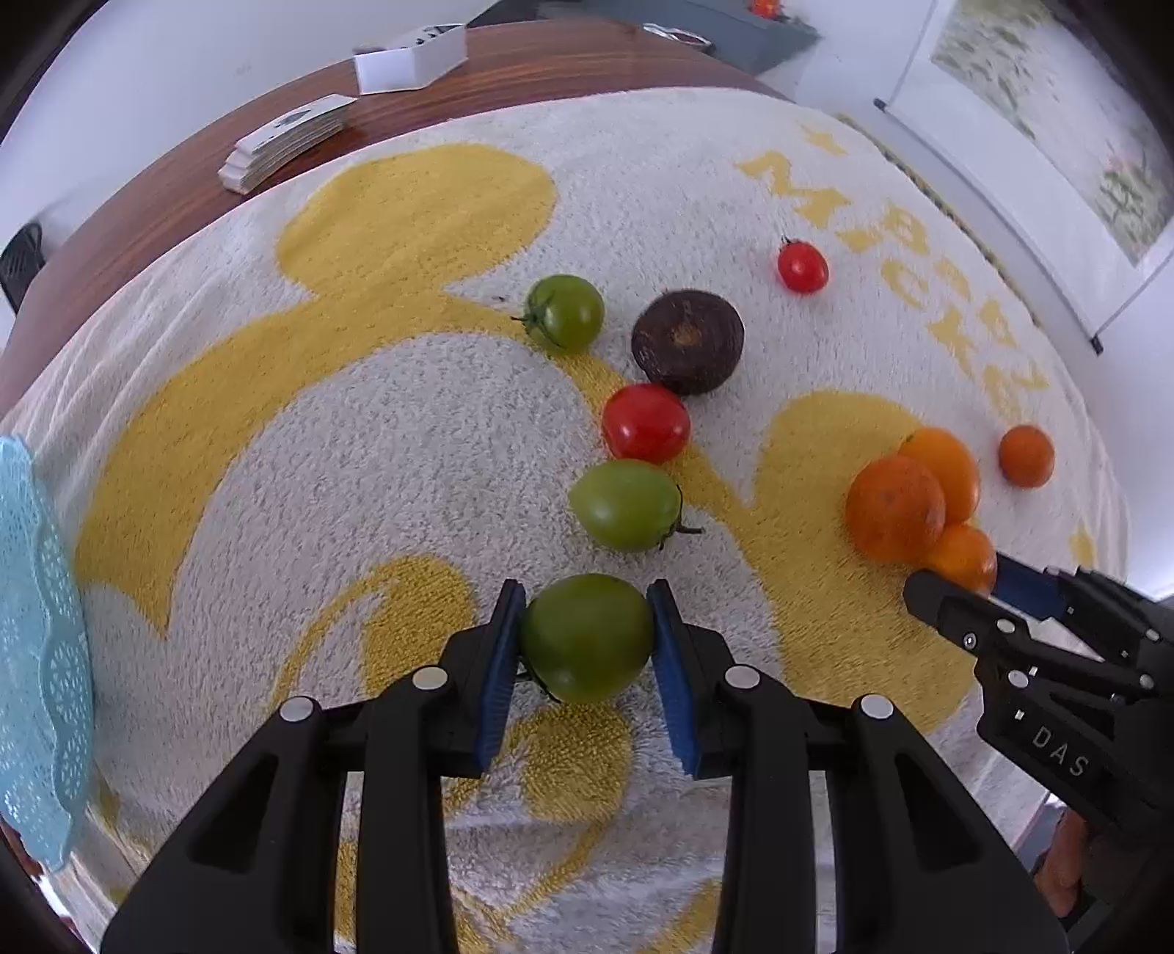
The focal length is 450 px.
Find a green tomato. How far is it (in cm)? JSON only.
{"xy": [564, 306], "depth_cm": 14.6}
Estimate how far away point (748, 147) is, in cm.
24.8
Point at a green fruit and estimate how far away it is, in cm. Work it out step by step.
Pixel: (588, 627)
Endpoints: (539, 679), (638, 590)
Size in pixels = √((638 − 539)² + (679 − 590)²) = 133 px
Actual size ≈ 3.2 cm
Distance from the camera = focal length × actual size ÷ size in pixels = 450 × 3.2 ÷ 133 = 10.8 cm
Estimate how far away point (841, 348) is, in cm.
18.2
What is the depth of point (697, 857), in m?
0.10
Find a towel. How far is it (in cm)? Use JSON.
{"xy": [303, 448], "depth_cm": 14.3}
